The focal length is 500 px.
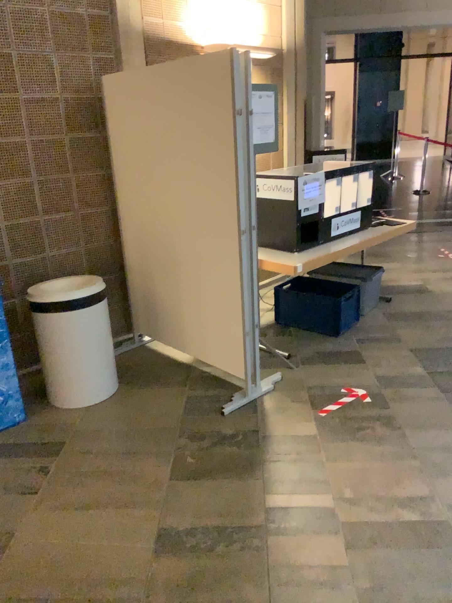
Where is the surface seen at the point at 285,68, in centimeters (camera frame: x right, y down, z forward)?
(58, -219, 482)

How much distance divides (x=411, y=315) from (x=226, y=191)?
2.22 metres

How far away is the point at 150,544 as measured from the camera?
202cm

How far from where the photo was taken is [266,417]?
2859 mm

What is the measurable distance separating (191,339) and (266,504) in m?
1.36

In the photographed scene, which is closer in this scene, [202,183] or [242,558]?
[242,558]

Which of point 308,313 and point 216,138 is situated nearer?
point 216,138

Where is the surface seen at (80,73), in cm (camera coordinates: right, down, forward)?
(-96, -147, 331)

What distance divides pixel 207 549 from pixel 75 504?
0.67 m

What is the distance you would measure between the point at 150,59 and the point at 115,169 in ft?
3.24

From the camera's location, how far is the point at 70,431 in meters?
2.83

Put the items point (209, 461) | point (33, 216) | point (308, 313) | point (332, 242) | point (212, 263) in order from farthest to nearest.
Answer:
point (308, 313) > point (332, 242) > point (33, 216) > point (212, 263) > point (209, 461)

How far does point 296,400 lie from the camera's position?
3.01 m

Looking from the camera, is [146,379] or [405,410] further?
[146,379]

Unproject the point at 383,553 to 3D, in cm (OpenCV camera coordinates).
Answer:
(61, 99, 191)

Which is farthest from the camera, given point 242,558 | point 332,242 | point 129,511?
point 332,242

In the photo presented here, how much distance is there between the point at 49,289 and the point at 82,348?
0.40 metres

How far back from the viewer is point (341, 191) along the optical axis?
370 centimetres

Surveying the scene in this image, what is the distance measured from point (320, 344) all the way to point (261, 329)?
1.54ft

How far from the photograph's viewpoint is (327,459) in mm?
2471

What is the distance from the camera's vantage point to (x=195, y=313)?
321 centimetres

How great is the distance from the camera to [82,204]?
3.50 m

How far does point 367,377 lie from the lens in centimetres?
323
